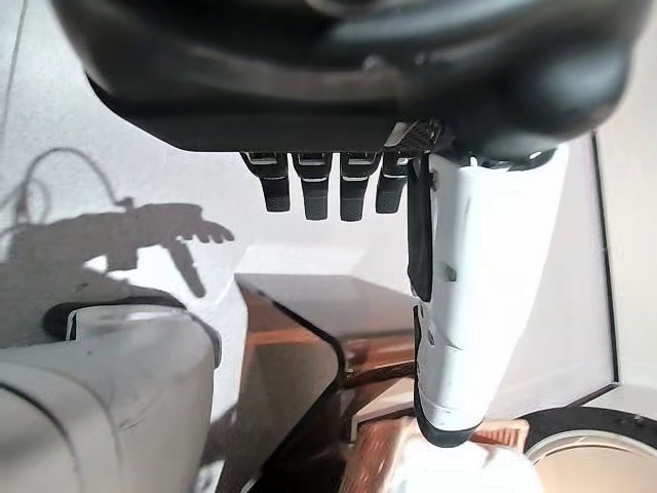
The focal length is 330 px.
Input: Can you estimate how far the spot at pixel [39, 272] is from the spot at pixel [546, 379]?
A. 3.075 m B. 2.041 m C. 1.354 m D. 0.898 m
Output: C.
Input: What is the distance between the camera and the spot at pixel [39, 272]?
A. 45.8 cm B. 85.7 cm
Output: A.
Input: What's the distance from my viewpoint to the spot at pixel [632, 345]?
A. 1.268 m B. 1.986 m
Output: A.
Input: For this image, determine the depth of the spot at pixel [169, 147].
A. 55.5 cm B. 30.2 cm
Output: A.
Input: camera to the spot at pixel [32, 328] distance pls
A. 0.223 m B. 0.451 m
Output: B.
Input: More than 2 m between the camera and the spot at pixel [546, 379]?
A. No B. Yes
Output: A.
